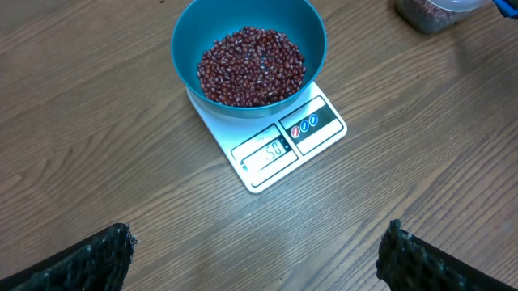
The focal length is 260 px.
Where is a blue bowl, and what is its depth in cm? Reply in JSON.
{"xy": [211, 18], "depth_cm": 33.0}
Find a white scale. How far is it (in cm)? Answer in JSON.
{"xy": [269, 144], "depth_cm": 33.2}
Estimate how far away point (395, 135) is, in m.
0.353
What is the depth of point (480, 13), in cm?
41.4
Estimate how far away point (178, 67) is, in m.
0.278
